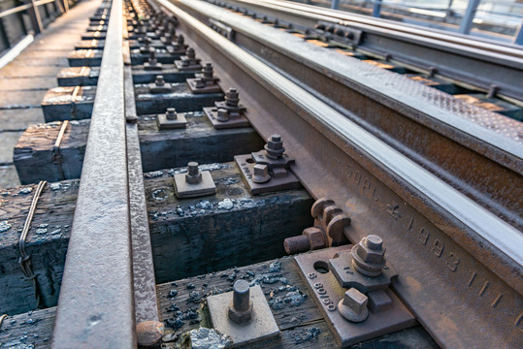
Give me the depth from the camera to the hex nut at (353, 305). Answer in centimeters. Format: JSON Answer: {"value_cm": 73}
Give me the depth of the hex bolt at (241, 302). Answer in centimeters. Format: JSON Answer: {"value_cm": 70}
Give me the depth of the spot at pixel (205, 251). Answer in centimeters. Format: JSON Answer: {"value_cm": 100}
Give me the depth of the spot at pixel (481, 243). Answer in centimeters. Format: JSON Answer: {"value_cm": 69}
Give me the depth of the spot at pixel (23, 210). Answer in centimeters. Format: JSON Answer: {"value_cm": 91}
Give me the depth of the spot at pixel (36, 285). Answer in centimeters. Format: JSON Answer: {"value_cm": 88}
